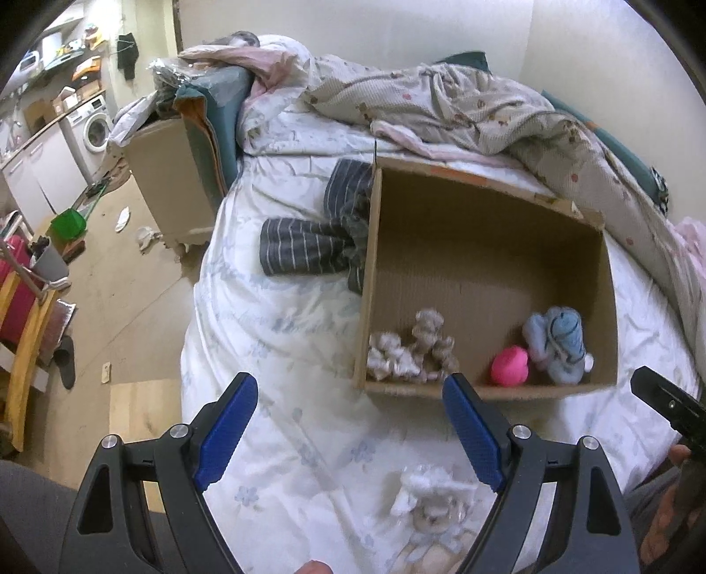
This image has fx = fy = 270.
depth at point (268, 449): 8.6 inches
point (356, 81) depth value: 22.9 inches
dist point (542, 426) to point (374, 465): 7.9 inches
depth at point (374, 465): 8.5 inches
